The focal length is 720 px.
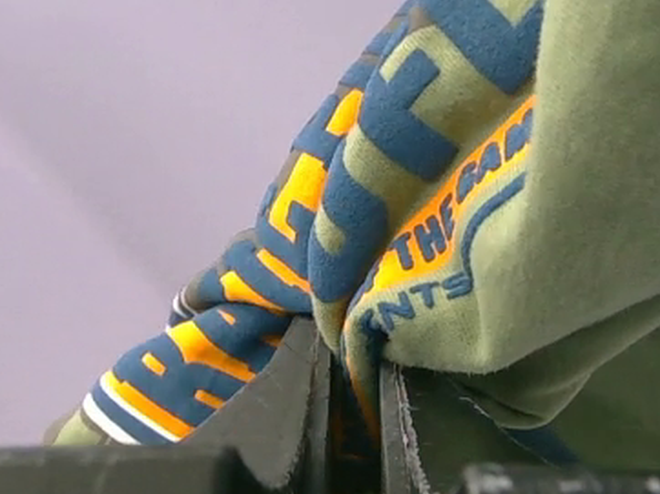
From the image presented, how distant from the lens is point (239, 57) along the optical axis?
69.4 cm

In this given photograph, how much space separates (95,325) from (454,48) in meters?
0.996

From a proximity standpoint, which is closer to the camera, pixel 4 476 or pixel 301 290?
pixel 4 476

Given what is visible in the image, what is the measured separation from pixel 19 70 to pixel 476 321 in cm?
82.1

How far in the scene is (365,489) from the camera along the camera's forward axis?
113 millimetres

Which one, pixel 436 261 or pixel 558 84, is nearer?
pixel 558 84

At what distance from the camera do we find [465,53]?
0.328 ft

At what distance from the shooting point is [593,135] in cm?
7.8

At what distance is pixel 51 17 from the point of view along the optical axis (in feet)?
2.407

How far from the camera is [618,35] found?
0.073 meters

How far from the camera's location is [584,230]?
85mm

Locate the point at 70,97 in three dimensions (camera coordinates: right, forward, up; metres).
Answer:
(-0.287, 0.805, 0.166)

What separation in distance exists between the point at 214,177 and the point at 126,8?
21.1 cm

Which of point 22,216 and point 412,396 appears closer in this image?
point 412,396

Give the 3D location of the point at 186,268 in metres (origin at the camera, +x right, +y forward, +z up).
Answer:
(-0.191, 0.976, -0.029)

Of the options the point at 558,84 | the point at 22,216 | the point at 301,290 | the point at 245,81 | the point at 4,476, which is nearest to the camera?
the point at 4,476

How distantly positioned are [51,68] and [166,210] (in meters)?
0.210

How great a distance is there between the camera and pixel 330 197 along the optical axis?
0.373 feet

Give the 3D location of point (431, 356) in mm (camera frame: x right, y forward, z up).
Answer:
(15, 103, -16)

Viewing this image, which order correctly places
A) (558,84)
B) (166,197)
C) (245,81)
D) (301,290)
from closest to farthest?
1. (558,84)
2. (301,290)
3. (245,81)
4. (166,197)

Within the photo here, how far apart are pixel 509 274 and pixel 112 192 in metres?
0.867

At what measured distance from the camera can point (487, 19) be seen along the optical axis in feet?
0.323
